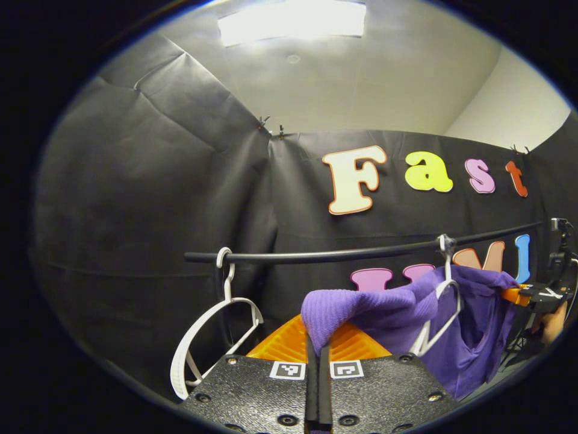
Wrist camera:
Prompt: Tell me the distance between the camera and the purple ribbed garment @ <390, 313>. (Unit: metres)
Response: The distance from the camera to the purple ribbed garment @ <390, 313> is 0.121 m.

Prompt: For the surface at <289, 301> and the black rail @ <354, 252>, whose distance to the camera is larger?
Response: Looking at the surface at <289, 301> and the black rail @ <354, 252>, the one further back is the surface at <289, 301>.

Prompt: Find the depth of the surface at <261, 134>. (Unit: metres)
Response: The camera is separated from the surface at <261, 134> by 0.793 m.

